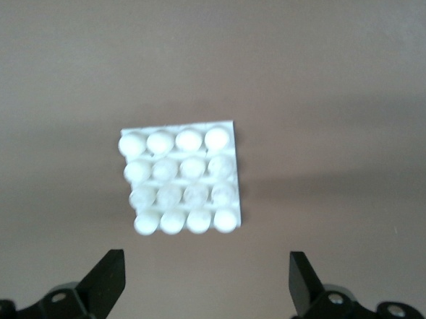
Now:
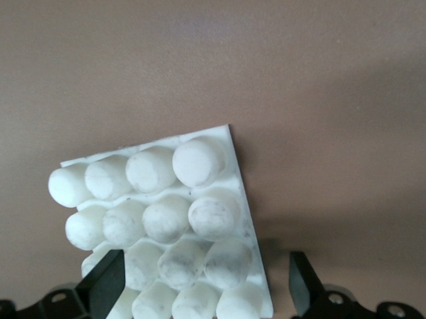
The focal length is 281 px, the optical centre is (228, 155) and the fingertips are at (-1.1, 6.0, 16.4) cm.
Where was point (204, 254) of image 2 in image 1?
[208, 190]
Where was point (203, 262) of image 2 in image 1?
[209, 193]
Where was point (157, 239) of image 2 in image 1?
[188, 178]
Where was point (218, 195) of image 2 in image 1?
[225, 157]
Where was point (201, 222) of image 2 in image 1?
[216, 169]
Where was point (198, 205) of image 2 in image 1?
[215, 160]
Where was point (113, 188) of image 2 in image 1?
[166, 148]
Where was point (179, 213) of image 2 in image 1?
[201, 165]
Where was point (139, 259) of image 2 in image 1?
[173, 191]
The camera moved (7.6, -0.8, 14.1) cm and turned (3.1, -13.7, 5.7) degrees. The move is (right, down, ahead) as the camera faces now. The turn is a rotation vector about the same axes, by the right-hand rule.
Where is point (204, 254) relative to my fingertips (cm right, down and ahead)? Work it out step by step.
Match in image 1: (208, 190)
Lens distortion: small
With the camera's turn undone = (208, 190) rotated by (-3.1, 13.7, -5.7) degrees = (280, 205)
Shift in x = 280 - 204 = 76 px
Pixels from centre = 280 - 228 = 52 px
Depth = (focal length * move right - pixels from centre * move ahead) / shift = (281 * 7.6 - 52 * 14.1) / 76 = (2135.6 - 733.2) / 76 = 1402.4 / 76 = 18.5 cm
Right of the camera = (x - centre x) * depth / focal length = (204 - 228) * 18.5 / 281 = -1.6 cm
Down from the camera = (y - centre y) * depth / focal length = (254 - 155) * 18.5 / 281 = 6.5 cm
From the fingertips = (right, down, depth) - fingertips = (-1.6, 6.5, 18.5) - (-1.1, 6.0, 16.4) = (-0.5, 0.5, 2.1) cm
Would closing now pinch that exact spot? no
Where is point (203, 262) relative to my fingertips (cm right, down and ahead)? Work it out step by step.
Match in image 1: (209, 193)
Lens distortion: small
With the camera's turn undone = (209, 193) rotated by (-3.1, 13.7, -5.7) degrees = (282, 208)
Shift in x = 282 - 203 = 79 px
Pixels from centre = 282 - 228 = 54 px
Depth = (focal length * move right - pixels from centre * move ahead) / shift = (281 * 7.6 - 54 * 14.1) / 79 = (2135.6 - 761.4) / 79 = 1374.2 / 79 = 17.4 cm
Right of the camera = (x - centre x) * depth / focal length = (203 - 228) * 17.4 / 281 = -1.5 cm
Down from the camera = (y - centre y) * depth / focal length = (262 - 155) * 17.4 / 281 = 6.6 cm
From the fingertips = (right, down, depth) - fingertips = (-1.5, 6.6, 17.4) - (-1.1, 6.0, 16.4) = (-0.4, 0.6, 1.0) cm
Would closing now pinch that exact spot? maybe
